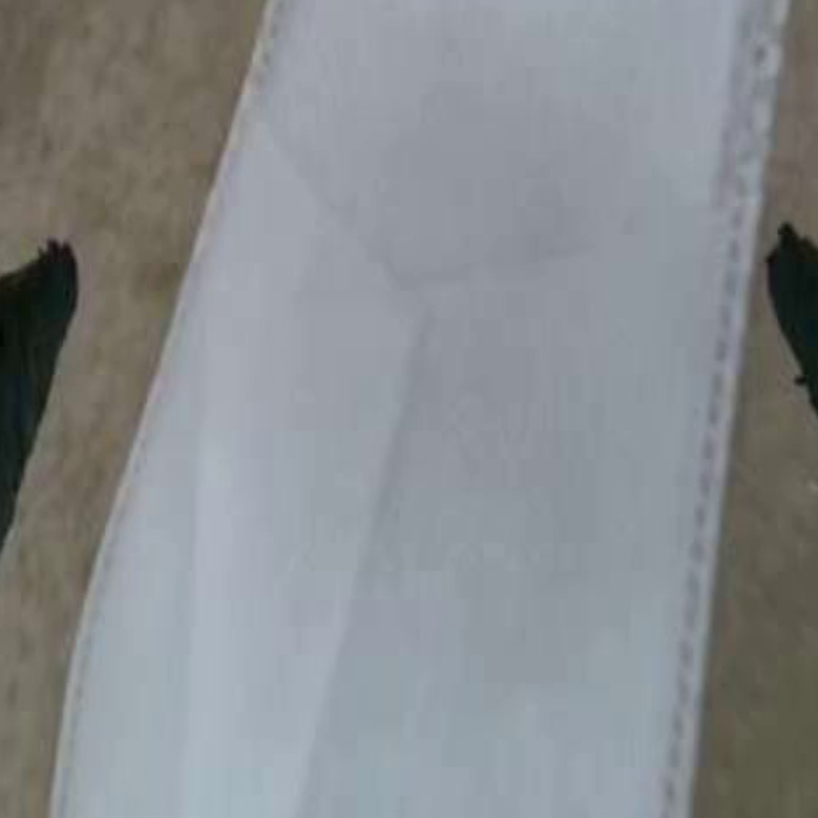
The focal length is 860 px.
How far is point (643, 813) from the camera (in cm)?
12.9
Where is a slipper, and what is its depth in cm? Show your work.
Pixel: (496, 174)
Endpoints: (208, 208), (743, 278)
Size in the image = sqrt((743 - 208)**2 + (278 - 208)**2) = 540 px
Real size ~ 9.5 cm
Depth = focal length * real size / size in the image = 860 * 9.5 / 540 = 15.1 cm
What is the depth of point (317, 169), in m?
0.15
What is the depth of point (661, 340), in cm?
13.3
